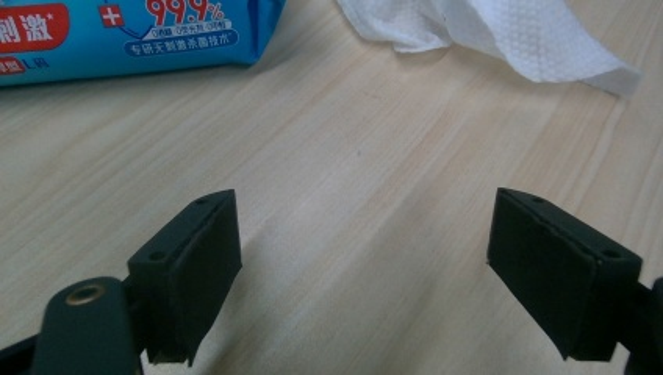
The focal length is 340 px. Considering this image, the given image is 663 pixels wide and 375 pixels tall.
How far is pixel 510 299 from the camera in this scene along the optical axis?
0.119 m

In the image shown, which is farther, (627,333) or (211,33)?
(211,33)

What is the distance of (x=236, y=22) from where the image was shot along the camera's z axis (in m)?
0.131

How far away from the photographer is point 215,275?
0.078 metres

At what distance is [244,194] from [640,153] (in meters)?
0.176

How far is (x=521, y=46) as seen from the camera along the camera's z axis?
0.153 metres

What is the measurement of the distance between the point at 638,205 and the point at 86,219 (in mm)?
215

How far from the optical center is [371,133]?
0.475ft

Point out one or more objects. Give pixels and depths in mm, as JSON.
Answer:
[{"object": "wipe", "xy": [502, 32], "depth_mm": 155}, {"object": "pack", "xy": [118, 35], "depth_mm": 122}]

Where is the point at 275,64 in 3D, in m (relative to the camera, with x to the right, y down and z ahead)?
(-0.026, -0.057, 0.156)

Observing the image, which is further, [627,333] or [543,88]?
[543,88]

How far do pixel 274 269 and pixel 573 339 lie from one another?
8.3cm

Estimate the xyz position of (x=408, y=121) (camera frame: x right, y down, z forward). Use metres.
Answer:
(0.034, -0.029, 0.150)

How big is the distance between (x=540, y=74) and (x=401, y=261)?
11.0cm

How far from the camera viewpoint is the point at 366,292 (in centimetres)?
11.5

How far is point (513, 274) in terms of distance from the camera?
8.6 cm

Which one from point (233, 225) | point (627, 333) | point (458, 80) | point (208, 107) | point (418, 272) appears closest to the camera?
point (627, 333)

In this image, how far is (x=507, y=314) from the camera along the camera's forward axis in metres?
0.116
